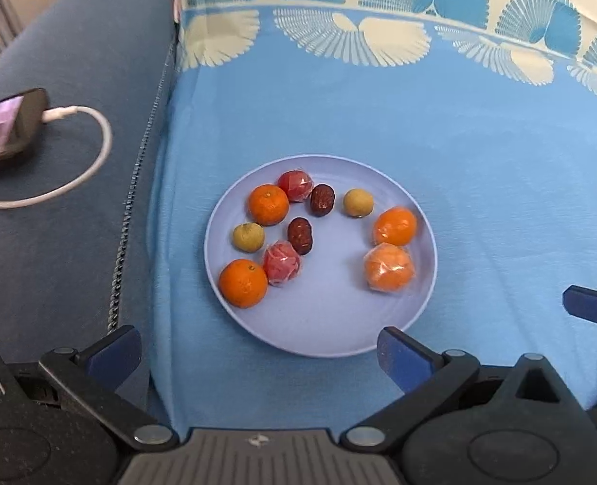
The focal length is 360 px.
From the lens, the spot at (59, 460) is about 4.3 cm away.
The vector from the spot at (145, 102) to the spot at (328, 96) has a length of 23.7 cm.
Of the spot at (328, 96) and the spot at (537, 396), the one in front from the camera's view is the spot at (537, 396).
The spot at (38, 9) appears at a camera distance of 59.5 cm.
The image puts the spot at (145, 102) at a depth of 35.3 cm.
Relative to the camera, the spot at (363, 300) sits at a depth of 30.2 cm.
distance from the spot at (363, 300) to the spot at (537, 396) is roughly 22.5 cm
